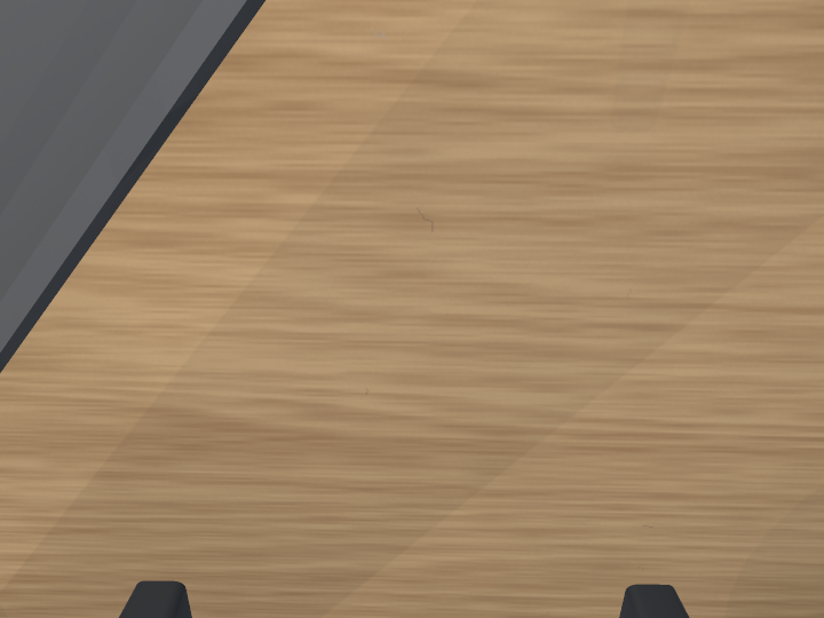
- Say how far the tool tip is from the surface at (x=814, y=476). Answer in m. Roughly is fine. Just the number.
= 0.11
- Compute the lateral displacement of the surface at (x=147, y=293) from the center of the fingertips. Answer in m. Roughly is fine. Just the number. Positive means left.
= +0.05
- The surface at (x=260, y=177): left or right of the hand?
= left
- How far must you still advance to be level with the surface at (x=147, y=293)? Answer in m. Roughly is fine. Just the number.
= 0.05
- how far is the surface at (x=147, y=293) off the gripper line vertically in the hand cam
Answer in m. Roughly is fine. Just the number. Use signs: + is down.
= -0.03
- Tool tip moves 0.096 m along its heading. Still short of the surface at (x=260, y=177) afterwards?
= no
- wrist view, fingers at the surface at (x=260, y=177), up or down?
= up
